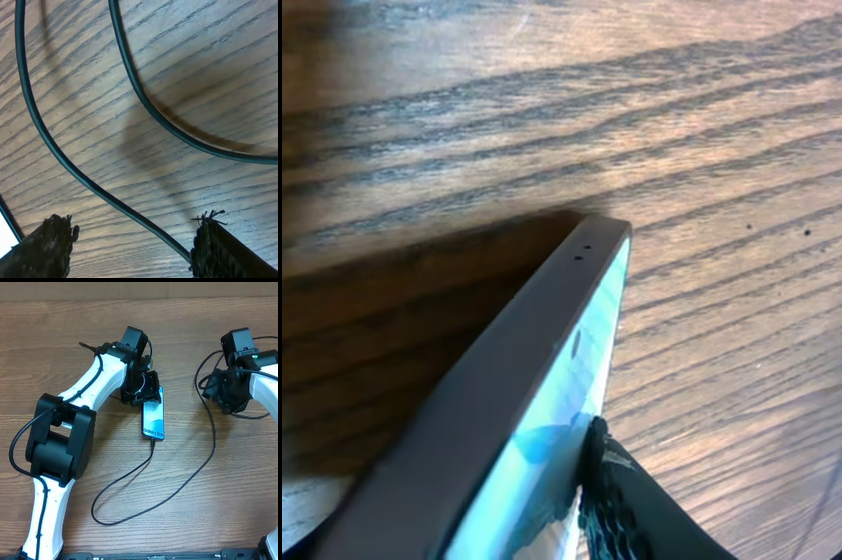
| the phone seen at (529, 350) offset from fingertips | right by 0.1 inches, up by 1.4 inches, back by 0.6 inches |
